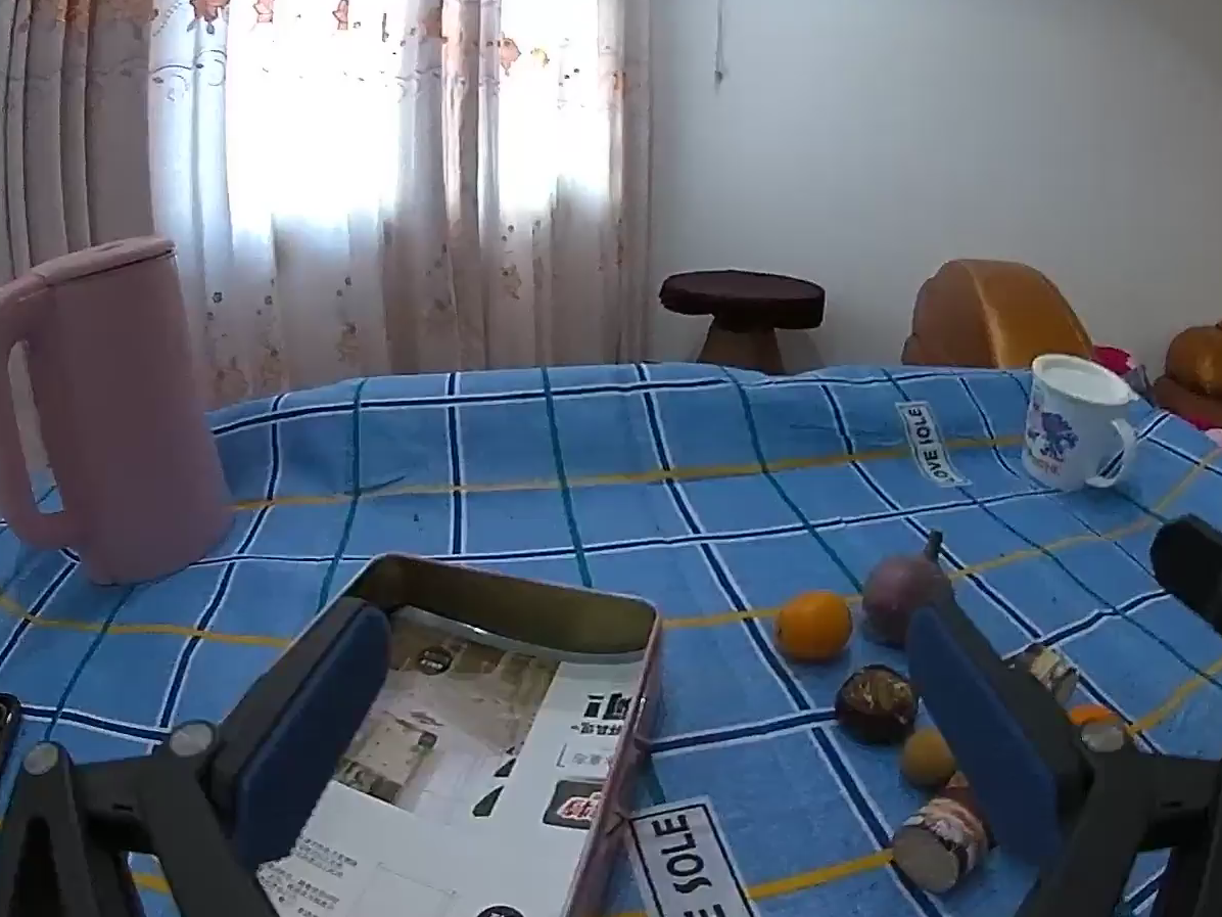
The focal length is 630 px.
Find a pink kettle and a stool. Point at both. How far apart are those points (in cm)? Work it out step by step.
Pink kettle: at (172, 495), depth ~ 32.3 cm
Stool: at (745, 306), depth ~ 209.3 cm
Difference in the image plane ~ 79.7 cm
Depth difference = 209.3 - 32.3 = 177.0 cm
Distance = sqrt(difference in the image plane**2 + depth difference**2) = sqrt(79.7**2 + 177.0**2) = 194.1 cm
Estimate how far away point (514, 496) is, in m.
0.434
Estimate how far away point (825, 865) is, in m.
0.184
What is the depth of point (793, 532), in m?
0.405
